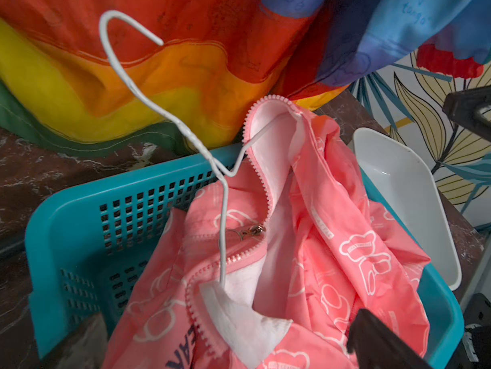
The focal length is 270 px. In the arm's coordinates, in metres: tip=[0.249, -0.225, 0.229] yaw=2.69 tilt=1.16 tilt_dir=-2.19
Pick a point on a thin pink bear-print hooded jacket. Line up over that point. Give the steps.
Thin pink bear-print hooded jacket: pixel (242, 345)
Spot straight below the gripper: (189, 341)
Offset right in the image ≈ 0.027 m
Offset up in the image ≈ 0.000 m
Image right, in the arm's axes = (cos(yaw), sin(yaw)) = (cos(2.69), sin(2.69)) = (-0.900, 0.436)
Image up, in the arm's axes = (-sin(yaw), cos(yaw)) = (-0.436, -0.900)
Move = offset right · image right + offset up · image up = 0.027 · (-0.900, 0.436) + 0.000 · (-0.436, -0.900) = (-0.024, 0.012) m
Goal = tip + move = (0.249, -0.225) + (-0.024, 0.012) = (0.225, -0.213) m
Distance to move = √((-0.024)² + 0.012²) = 0.027 m
Lined up before the move (within 0.02 m)? 0.027 ≥ 0.02, so no
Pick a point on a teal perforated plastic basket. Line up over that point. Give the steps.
Teal perforated plastic basket: pixel (94, 229)
Spot straight below the gripper: (189, 341)
Offset right in the image ≈ -0.069 m
Offset up in the image ≈ 0.088 m
Image right, in the arm's axes = (cos(yaw), sin(yaw)) = (cos(2.69), sin(2.69)) = (-0.900, 0.436)
Image up, in the arm's axes = (-sin(yaw), cos(yaw)) = (-0.436, -0.900)
Move = offset right · image right + offset up · image up = -0.069 · (-0.900, 0.436) + 0.088 · (-0.436, -0.900) = (0.024, -0.109) m
Goal = tip + move = (0.249, -0.225) + (0.024, -0.109) = (0.273, -0.334) m
Distance to move = √(0.024² + (-0.109)²) = 0.112 m
Lined up before the move (within 0.02 m)? 0.112 ≥ 0.02, so no
